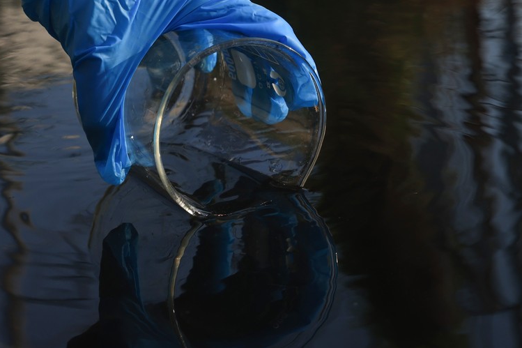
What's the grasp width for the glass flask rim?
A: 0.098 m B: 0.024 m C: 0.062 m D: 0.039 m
A: 0.098 m
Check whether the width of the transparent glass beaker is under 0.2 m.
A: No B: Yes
B: Yes
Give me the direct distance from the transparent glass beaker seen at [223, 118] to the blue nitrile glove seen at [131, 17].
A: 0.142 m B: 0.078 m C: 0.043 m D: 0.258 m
B: 0.078 m
